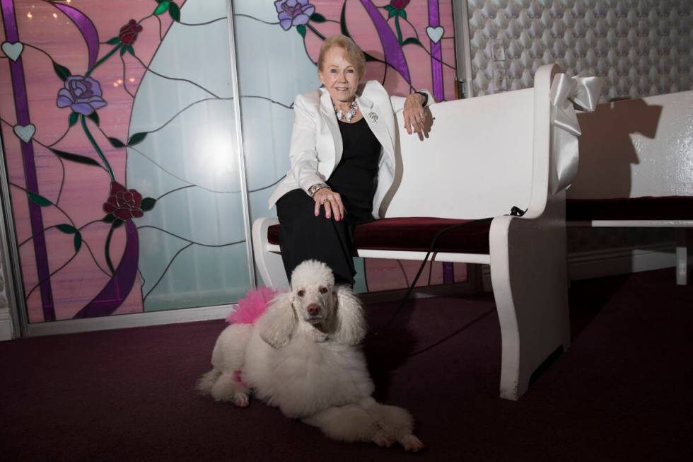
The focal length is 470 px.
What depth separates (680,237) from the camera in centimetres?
277

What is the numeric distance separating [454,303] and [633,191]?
1.17 m

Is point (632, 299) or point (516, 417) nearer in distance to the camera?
point (516, 417)

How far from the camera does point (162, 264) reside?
2.74m

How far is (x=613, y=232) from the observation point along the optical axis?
3242mm

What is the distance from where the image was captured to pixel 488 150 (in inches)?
76.0

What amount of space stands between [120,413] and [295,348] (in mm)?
655

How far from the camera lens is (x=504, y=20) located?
2939 mm

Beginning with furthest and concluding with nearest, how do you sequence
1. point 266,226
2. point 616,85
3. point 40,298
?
point 616,85
point 40,298
point 266,226

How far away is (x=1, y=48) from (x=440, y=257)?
258 centimetres

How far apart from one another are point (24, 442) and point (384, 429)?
1028mm

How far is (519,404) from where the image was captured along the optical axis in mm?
1380

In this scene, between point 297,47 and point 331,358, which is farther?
point 297,47

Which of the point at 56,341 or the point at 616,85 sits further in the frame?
the point at 616,85

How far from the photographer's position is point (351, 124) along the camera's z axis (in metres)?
1.98

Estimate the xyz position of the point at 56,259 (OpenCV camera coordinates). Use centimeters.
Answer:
(-162, 16, 265)

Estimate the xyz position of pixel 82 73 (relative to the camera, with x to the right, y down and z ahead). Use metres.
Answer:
(-1.44, -0.86, 2.59)

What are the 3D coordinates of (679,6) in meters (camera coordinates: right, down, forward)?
(2.32, -1.56, 3.30)

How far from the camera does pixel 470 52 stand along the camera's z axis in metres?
2.89

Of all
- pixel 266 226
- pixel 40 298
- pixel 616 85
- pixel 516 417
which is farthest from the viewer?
pixel 616 85

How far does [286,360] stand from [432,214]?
1074 mm

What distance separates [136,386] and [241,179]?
4.39 feet

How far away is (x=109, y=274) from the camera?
270cm
